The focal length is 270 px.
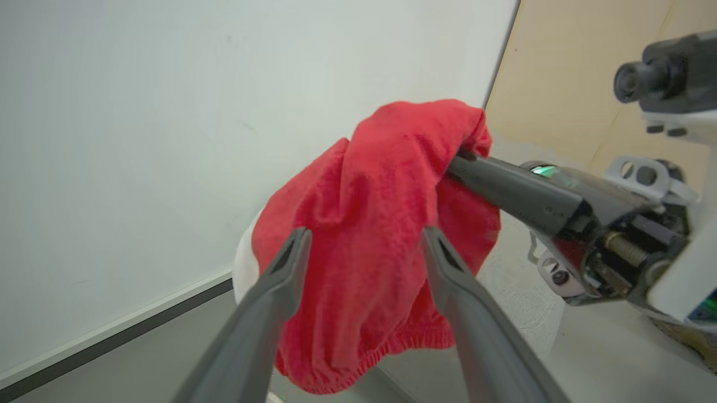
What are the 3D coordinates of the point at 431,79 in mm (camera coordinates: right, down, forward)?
(277, -515, 1041)

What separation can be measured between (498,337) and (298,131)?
0.69m

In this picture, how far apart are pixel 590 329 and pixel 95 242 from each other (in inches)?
46.88

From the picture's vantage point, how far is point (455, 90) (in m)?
1.23

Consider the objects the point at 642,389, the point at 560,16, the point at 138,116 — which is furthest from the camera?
the point at 560,16

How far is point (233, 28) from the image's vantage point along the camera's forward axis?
485 millimetres

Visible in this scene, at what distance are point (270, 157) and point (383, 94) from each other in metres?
0.44

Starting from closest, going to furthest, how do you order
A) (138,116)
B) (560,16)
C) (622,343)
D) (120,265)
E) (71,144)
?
(71,144), (138,116), (120,265), (622,343), (560,16)

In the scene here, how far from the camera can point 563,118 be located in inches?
52.77

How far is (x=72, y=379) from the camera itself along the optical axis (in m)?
0.51

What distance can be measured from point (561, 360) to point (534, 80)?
133.0 cm

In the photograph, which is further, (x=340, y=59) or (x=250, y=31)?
(x=340, y=59)

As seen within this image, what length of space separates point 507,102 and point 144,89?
162.8cm

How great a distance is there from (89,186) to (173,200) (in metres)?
0.13

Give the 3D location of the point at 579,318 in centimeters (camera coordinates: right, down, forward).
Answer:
(64.7, 31.0, 77.9)

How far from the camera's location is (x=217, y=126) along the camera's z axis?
1.761 ft

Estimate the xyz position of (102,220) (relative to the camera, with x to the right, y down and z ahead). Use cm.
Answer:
(-44.5, 1.1, 45.5)

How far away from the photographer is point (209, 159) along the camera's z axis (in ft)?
1.81

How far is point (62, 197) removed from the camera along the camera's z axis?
402 millimetres

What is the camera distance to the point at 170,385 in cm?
52.8

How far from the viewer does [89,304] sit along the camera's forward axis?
48.9 cm

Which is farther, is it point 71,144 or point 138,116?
point 138,116

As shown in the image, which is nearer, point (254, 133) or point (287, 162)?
point (254, 133)
